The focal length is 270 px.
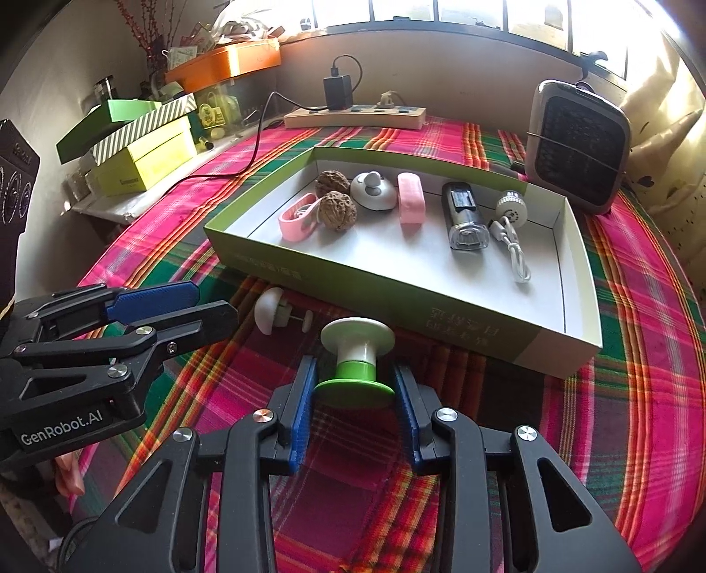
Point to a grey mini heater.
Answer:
(579, 147)

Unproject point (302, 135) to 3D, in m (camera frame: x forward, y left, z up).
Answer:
(0.392, 0.081, 0.270)

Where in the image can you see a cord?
(518, 258)

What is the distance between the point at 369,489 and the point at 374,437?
0.025m

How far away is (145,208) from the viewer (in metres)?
0.323

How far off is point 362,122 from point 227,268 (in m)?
0.353

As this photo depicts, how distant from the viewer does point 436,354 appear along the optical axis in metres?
0.132

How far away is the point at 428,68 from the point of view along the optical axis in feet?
1.270

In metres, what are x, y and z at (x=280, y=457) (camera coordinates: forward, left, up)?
(0.065, 0.020, -0.045)

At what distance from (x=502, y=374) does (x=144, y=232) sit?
0.372m

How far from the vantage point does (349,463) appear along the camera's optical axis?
10.3 centimetres

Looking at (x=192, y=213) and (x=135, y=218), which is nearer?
(x=192, y=213)

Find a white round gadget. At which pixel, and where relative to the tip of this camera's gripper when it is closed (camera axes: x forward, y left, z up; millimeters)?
[373, 191], offset (71, -16, 118)

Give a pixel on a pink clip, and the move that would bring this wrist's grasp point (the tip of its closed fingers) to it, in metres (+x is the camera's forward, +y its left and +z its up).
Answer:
(299,217), offset (0.061, 0.039, 0.094)

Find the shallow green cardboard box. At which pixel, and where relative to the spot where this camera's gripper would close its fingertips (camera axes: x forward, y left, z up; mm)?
(397, 294), offset (-8, -20, 37)

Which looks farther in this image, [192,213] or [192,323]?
[192,213]

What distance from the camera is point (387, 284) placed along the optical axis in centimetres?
11.9

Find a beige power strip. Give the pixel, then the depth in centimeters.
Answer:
(355, 116), 38.3 centimeters

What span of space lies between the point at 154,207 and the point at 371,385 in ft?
1.248

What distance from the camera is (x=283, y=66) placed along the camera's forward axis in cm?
47.1

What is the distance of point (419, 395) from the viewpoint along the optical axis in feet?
0.288

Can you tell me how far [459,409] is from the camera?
11.2 centimetres

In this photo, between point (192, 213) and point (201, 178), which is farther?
point (201, 178)
